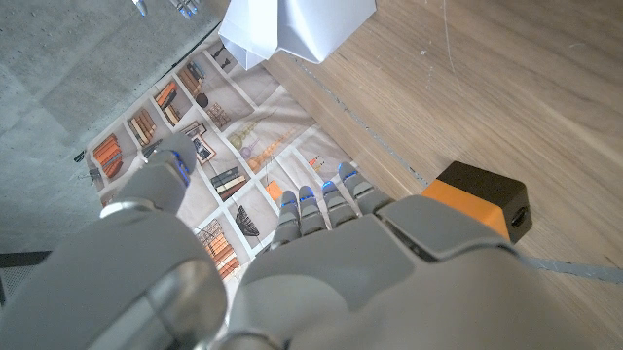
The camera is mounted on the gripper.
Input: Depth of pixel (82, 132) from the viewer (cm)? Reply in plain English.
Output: Judging by eye, pixel (82, 132) is 96.3 centimetres from the camera.
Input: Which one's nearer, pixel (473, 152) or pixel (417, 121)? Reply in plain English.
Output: Between pixel (473, 152) and pixel (417, 121), the one more in the foreground is pixel (473, 152).
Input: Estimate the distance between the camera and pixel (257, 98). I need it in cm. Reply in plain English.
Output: The range from the camera to pixel (257, 98) is 83.2 centimetres.
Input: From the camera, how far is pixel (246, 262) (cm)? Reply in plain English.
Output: Pixel (246, 262) lies at roughly 66.9 centimetres from the camera.
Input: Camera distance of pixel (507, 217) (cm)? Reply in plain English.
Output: The distance from the camera to pixel (507, 217) is 21.6 centimetres.
